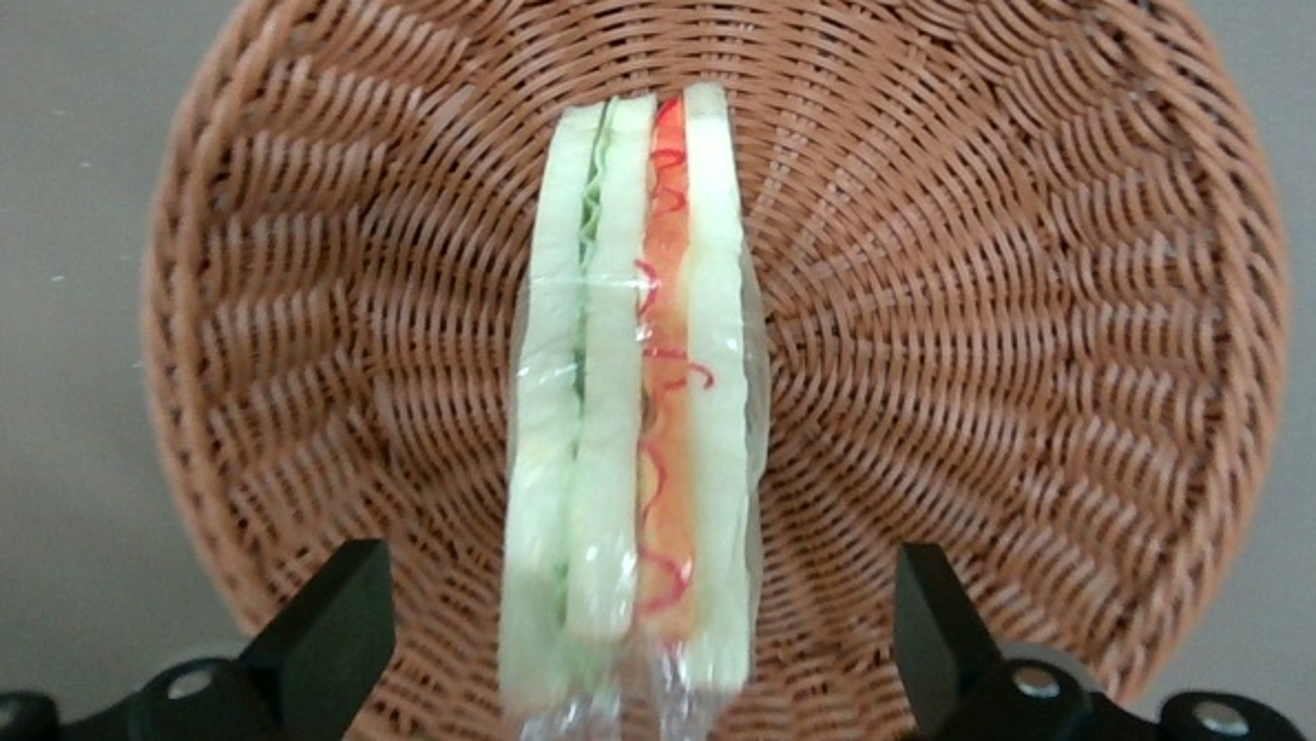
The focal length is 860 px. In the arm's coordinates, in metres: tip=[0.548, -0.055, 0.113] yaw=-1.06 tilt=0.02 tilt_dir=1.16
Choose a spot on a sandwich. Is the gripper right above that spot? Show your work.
Sandwich: pixel (631, 405)
Going straight down, the gripper lands at: (650, 556)
Gap right in the picture ≈ -0.004 m
Gap up in the picture ≈ 0.025 m
Picture right, in the arm's axes = (cos(yaw), sin(yaw)) = (cos(-1.06), sin(-1.06)) = (0.489, -0.872)
Picture up, in the arm's axes = (-sin(yaw), cos(yaw)) = (0.872, 0.489)
Move = gap right × picture right + gap up × picture up = -0.004 × (0.489, -0.872) + 0.025 × (0.872, 0.489) = (0.020, 0.016) m
New position = tip + move = (0.548, -0.055) + (0.020, 0.016) = (0.568, -0.039) m
Distance to move = √(0.020² + 0.016²) = 0.026 m
Lined up (within 0.02 m)? 0.026 ≥ 0.02, so no
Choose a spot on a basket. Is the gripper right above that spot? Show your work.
Basket: pixel (996, 182)
Going straight down, the gripper lands at: (650, 556)
Gap right in the picture ≈ 0.095 m
Gap up in the picture ≈ 0.067 m
Picture right, in the arm's axes = (cos(yaw), sin(yaw)) = (cos(-1.06), sin(-1.06)) = (0.489, -0.872)
Picture up, in the arm's axes = (-sin(yaw), cos(yaw)) = (0.872, 0.489)
Move = gap right × picture right + gap up × picture up = 0.095 × (0.489, -0.872) + 0.067 × (0.872, 0.489) = (0.105, -0.050) m
New position = tip + move = (0.548, -0.055) + (0.105, -0.050) = (0.653, -0.105) m
Distance to move = √(0.105² + (-0.050)²) = 0.116 m
Lined up (within 0.02 m)? 0.116 ≥ 0.02, so no
